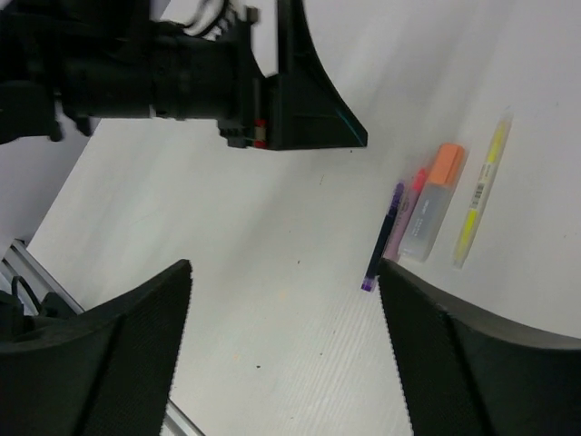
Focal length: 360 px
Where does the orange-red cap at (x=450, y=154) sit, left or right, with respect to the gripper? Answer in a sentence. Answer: Relative to my fingers, the orange-red cap at (x=450, y=154) is on my right.
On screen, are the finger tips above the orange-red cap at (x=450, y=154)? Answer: No.
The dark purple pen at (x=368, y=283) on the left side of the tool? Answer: No.
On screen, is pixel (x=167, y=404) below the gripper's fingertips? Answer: Yes.
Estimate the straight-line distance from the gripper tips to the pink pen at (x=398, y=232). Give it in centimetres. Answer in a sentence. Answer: The gap between the jaw tips and the pink pen at (x=398, y=232) is about 21.8 centimetres.
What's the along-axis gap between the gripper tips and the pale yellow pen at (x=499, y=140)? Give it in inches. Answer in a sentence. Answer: To be level with the pale yellow pen at (x=499, y=140), the gripper must still advance 7.2 inches.
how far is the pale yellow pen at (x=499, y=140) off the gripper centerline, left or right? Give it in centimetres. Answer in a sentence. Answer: Compared with the fingertips, the pale yellow pen at (x=499, y=140) sits off to the side by 19.8 centimetres right.
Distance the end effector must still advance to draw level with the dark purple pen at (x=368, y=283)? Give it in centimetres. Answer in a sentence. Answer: In the gripper's forward direction, the gap from the tips to the dark purple pen at (x=368, y=283) measures 9.1 centimetres.
